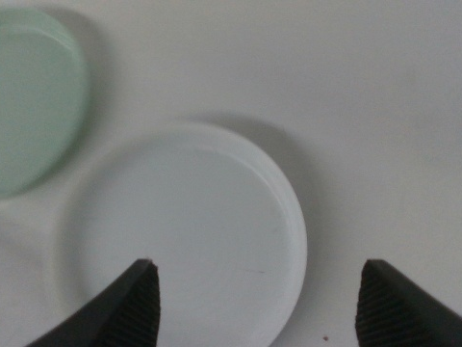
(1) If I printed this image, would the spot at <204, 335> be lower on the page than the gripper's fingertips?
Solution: yes
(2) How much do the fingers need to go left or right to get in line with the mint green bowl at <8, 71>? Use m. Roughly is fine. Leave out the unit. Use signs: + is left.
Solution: 0.22
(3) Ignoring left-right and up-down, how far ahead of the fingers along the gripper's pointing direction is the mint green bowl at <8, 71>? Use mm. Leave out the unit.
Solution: 312
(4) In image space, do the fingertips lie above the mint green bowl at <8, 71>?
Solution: no
